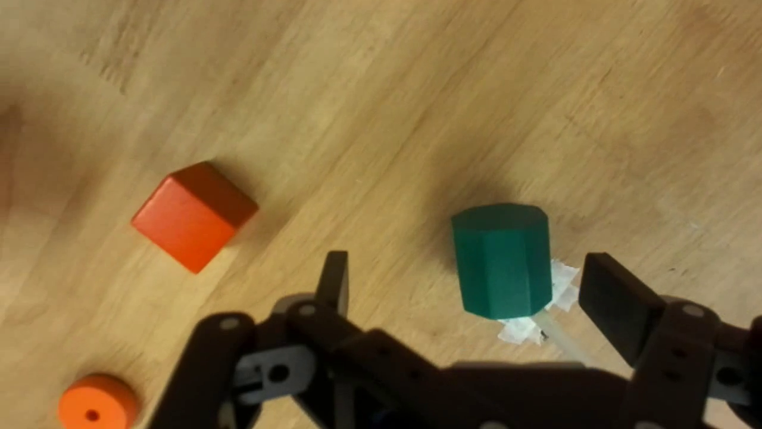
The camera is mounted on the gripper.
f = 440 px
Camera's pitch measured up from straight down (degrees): 16
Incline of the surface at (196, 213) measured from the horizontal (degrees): 2
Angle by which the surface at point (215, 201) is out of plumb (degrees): 2
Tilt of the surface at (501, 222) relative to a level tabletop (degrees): 88
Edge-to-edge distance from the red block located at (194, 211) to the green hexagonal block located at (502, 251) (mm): 84
